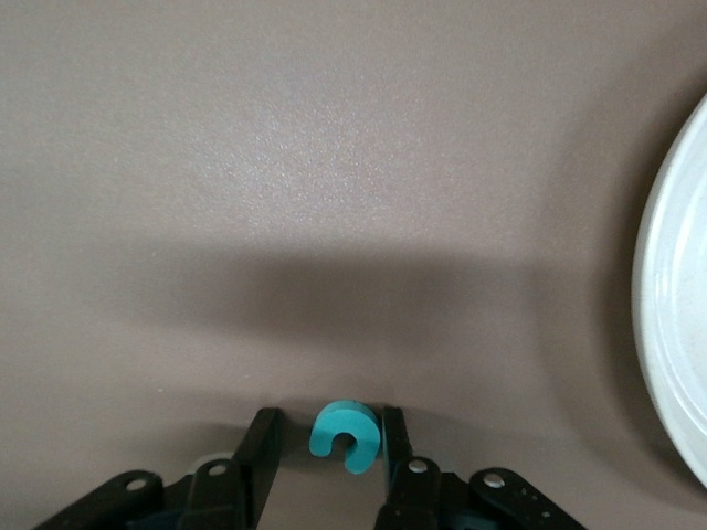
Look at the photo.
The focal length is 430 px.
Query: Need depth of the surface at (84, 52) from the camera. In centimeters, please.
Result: 14.1cm.
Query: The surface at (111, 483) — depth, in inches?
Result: I'd estimate 4.3in.
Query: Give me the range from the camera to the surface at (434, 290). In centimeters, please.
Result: Looks like 15.5cm.
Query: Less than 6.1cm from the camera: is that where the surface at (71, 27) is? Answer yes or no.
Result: No
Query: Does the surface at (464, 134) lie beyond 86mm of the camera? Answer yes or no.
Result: Yes
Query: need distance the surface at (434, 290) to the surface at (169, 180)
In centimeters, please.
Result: I'd say 10.0cm.
